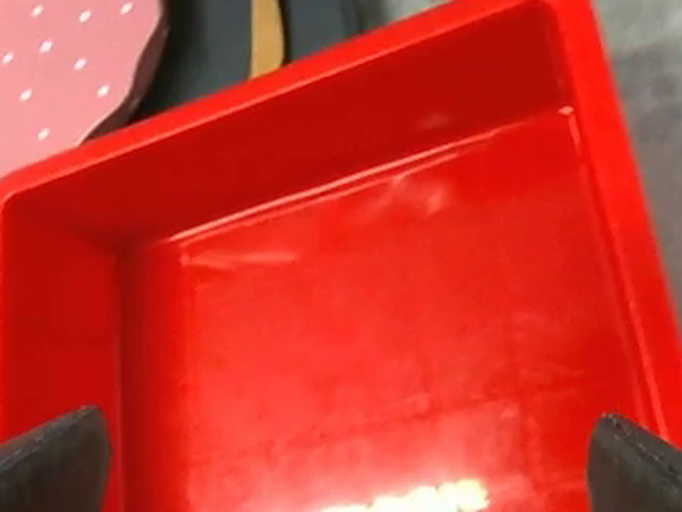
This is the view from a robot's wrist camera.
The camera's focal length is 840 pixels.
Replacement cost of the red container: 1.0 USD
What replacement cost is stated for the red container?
1.0 USD
Estimate how far the tray at pixel (x=376, y=333) lies from the point at (x=122, y=222) in the physical scene.
0.15 meters
Farther one, the point at (x=352, y=84) or the point at (x=275, y=233)?
the point at (x=275, y=233)
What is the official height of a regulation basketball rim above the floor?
10 feet (3.05 metres)
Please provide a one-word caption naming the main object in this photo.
Tray
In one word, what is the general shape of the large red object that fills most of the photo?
Rectangular
How far is the tray at pixel (x=376, y=333) from me, looking through this camera?
0.38 meters
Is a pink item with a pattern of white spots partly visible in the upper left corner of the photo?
Yes, a pink item with white spots is partly visible there.
